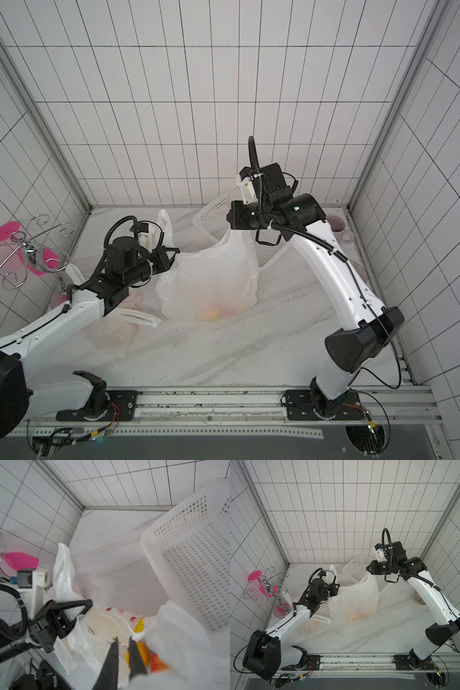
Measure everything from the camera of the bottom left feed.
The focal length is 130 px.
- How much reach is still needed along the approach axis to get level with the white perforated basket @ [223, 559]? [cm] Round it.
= 30
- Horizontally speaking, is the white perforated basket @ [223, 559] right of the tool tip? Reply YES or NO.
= YES
